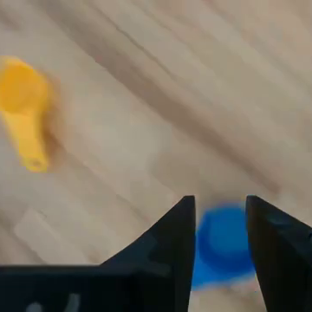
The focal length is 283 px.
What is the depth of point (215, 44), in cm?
35.4
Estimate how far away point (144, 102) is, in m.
0.360
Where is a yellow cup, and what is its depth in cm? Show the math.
Position in the image: (19, 104)
Edge pixels: (5, 124), (53, 98)
Span in the image = √((53 − 5)² + (124 − 98)²) = 55 px
Real span ≈ 6.4 cm
Depth = focal length × real span ÷ span in the image = 283 × 6.4 ÷ 55 = 32.9 cm
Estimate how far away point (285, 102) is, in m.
0.351
